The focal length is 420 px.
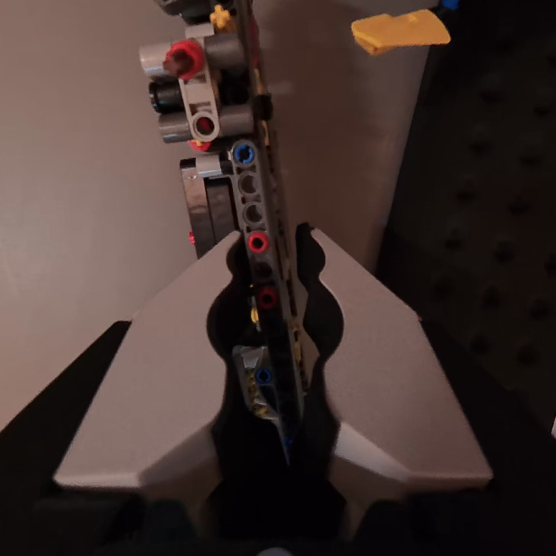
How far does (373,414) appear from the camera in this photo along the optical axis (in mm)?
74

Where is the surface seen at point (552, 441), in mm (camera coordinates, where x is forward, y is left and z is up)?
(69, -45, -27)

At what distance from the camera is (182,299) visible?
10.2cm

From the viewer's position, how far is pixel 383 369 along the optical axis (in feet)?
0.272

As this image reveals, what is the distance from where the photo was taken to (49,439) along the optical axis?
6.9 centimetres

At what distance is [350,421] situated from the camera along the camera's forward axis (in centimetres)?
7.2

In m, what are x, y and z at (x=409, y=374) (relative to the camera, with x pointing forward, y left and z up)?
(0.081, -0.026, -0.019)

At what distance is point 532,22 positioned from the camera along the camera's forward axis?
18.0cm

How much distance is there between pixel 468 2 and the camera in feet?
0.593

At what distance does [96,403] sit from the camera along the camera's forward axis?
0.248 feet

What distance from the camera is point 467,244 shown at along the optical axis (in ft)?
0.615

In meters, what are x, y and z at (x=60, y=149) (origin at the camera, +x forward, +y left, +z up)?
(0.198, 0.101, 0.059)
